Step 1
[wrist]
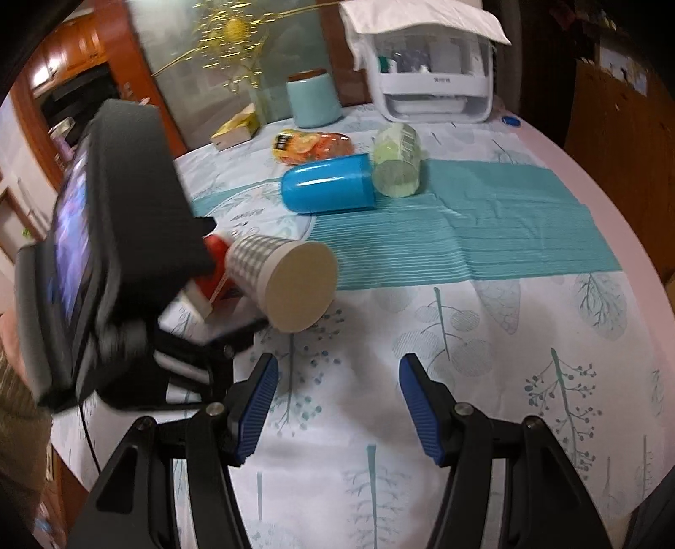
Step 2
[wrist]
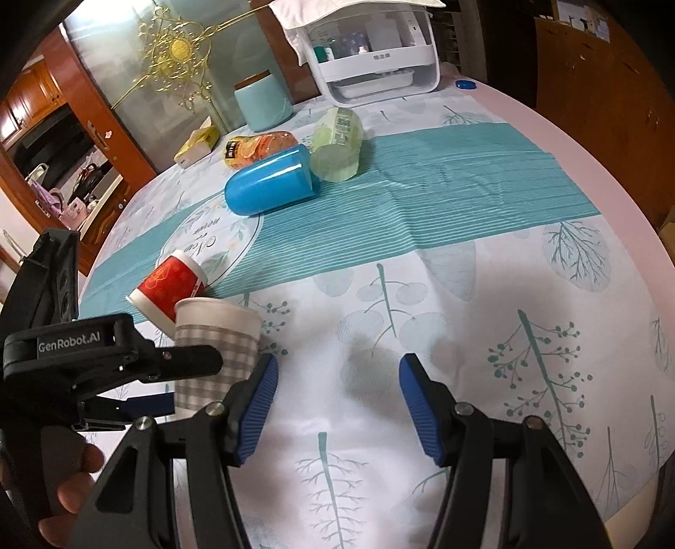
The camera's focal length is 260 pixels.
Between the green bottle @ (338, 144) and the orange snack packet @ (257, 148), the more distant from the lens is the orange snack packet.
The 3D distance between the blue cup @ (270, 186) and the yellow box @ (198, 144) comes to 453 millimetres.
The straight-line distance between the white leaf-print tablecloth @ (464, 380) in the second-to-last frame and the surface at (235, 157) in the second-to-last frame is 580 millimetres.
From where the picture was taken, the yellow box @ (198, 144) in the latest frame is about 505 millimetres away.
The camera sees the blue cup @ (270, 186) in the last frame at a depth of 255 millimetres.
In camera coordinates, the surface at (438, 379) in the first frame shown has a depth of 173 millimetres.
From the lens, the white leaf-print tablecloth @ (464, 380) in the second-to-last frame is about 167 millimetres away.
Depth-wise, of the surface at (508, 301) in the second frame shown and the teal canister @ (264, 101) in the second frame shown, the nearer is the surface at (508, 301) in the second frame shown.
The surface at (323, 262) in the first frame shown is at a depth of 197 millimetres.
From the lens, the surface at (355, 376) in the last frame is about 173 millimetres away.
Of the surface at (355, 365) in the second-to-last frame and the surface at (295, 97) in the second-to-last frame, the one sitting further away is the surface at (295, 97) in the second-to-last frame.
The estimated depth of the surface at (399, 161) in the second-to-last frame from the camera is 253 millimetres.
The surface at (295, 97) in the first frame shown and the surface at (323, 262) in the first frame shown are 474 millimetres apart.
